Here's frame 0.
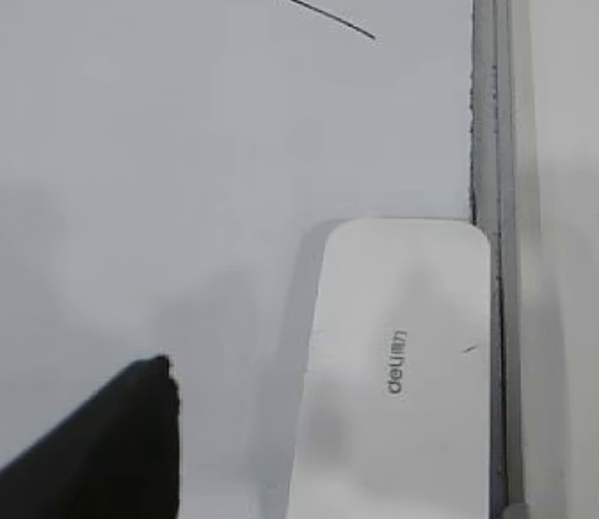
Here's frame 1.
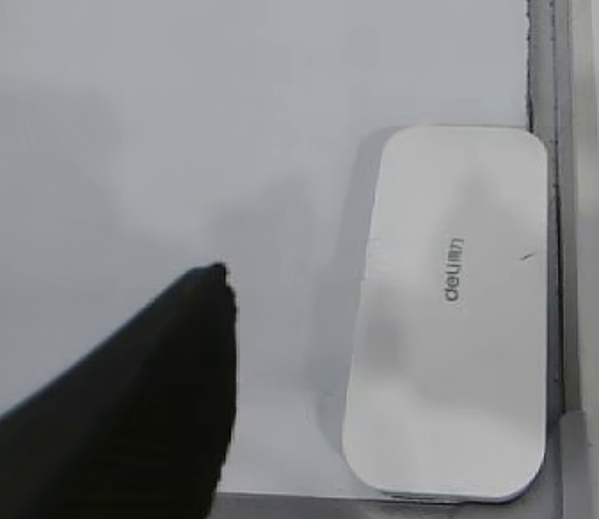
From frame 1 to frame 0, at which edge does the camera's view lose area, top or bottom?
Bottom.
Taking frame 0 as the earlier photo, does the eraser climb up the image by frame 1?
Yes.
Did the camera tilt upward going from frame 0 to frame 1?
No.
